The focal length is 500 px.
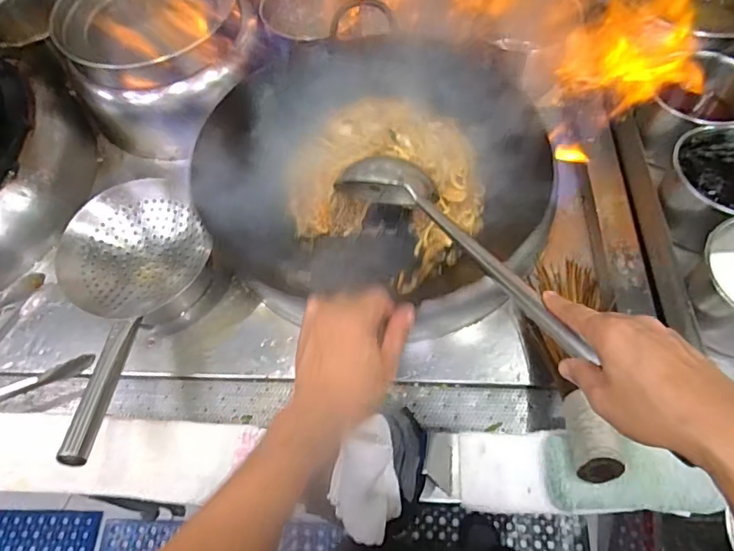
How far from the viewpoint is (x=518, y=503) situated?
1.951 feet

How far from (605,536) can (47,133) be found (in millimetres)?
1586

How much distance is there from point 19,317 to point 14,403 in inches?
5.96

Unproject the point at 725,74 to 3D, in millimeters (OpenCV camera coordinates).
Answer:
(533, -298, 736)

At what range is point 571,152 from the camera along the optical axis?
66.6cm

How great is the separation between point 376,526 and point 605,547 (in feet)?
3.543

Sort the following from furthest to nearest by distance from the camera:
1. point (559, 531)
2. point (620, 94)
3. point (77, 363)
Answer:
point (559, 531) > point (77, 363) > point (620, 94)

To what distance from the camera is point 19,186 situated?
2.695ft

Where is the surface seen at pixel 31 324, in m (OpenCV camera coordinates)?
(-0.550, 0.081, 0.813)

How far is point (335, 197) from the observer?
691mm

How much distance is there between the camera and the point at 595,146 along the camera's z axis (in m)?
0.844

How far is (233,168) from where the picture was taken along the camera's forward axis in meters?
0.599

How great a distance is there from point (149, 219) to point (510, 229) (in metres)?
0.584

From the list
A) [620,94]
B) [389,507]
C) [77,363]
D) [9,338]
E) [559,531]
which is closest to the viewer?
[389,507]

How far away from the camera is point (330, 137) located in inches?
29.18

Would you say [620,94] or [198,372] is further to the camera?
[198,372]

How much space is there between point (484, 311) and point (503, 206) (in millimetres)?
209

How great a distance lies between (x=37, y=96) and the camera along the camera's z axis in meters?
0.889

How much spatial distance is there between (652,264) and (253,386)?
0.608 metres

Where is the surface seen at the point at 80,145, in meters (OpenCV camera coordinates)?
(-0.551, -0.251, 0.955)

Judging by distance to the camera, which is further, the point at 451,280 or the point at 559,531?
the point at 559,531

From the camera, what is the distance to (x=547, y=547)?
131.5 centimetres

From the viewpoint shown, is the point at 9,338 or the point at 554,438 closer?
the point at 554,438
